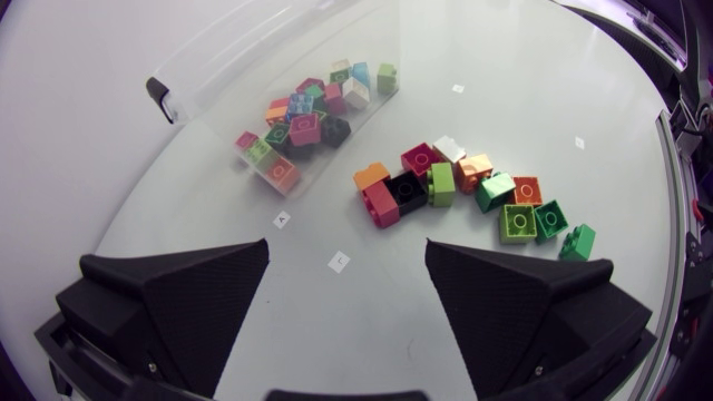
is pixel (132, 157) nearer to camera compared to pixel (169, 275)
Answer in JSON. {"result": false}
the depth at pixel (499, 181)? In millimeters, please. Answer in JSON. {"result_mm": 203}
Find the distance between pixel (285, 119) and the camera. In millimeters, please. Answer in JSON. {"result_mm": 207}
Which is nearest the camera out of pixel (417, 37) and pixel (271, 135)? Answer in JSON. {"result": "pixel (271, 135)"}
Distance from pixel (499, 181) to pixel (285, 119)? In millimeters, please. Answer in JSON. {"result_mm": 200}
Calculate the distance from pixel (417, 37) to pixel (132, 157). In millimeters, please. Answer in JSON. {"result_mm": 635}
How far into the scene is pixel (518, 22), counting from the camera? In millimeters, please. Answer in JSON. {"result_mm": 403}
